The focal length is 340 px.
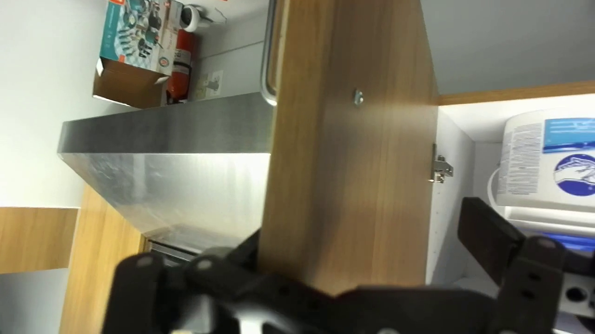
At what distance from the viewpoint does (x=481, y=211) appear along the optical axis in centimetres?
14.1

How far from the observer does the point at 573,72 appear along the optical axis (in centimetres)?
68.1

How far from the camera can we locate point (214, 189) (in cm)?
52.7

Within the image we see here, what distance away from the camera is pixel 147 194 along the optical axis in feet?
2.342

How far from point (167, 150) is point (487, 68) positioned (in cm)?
70.5

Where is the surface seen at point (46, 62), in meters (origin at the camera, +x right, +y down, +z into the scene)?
(-0.988, -0.412, 1.332)

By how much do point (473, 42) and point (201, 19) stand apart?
3.446 feet

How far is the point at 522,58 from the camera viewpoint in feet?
2.413

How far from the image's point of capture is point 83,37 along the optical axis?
1391 mm

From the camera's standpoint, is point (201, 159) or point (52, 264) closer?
point (201, 159)

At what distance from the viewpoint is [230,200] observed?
0.527 metres

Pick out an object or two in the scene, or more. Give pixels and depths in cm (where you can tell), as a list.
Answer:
- door (372,153)
- slim metal handle (268,55)
- white tub (548,157): 47.0 cm
- metal range hood (185,139): 48.7 cm

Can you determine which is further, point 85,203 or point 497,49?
point 85,203

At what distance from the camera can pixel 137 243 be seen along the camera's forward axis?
108.5cm

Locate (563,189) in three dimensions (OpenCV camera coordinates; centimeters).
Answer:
(34.8, 2.8, 45.1)

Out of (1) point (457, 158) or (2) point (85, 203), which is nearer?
(1) point (457, 158)

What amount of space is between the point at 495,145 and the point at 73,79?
151.6 cm

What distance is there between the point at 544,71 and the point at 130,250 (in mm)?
1219
